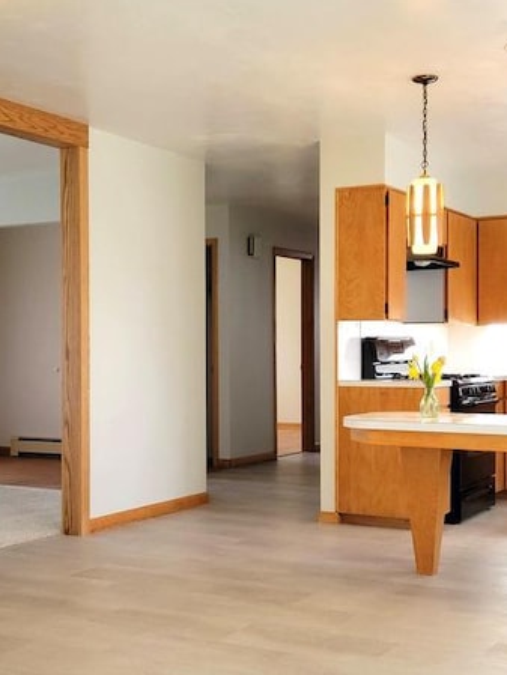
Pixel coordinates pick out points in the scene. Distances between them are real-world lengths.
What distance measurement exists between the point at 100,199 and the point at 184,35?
7.15 ft

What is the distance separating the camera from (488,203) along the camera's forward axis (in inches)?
309

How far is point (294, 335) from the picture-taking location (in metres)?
13.9

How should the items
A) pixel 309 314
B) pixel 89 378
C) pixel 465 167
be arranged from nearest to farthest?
1. pixel 89 378
2. pixel 465 167
3. pixel 309 314

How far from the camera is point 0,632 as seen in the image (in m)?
3.98

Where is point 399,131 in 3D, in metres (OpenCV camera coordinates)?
(0.91, -1.28, 6.28)

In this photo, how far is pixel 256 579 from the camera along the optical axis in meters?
4.85

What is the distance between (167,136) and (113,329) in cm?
129

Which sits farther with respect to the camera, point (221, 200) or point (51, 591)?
point (221, 200)

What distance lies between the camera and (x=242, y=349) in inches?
378

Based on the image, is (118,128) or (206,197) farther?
(206,197)

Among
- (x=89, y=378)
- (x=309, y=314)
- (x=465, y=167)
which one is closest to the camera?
(x=89, y=378)

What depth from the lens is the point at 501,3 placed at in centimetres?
396

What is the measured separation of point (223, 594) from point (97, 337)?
90.1 inches

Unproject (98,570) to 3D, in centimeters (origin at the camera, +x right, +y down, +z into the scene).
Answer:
(-79, 119, 508)

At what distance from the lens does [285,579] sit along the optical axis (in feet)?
15.9

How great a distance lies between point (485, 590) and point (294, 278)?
974 centimetres

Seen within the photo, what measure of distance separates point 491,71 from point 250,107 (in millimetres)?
1379

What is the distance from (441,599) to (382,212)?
2.72 meters

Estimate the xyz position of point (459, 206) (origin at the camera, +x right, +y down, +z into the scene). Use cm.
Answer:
(155, -98, 756)

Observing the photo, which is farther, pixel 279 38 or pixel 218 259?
pixel 218 259

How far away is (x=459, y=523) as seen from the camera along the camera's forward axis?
6.43m

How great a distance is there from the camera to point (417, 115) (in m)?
5.83
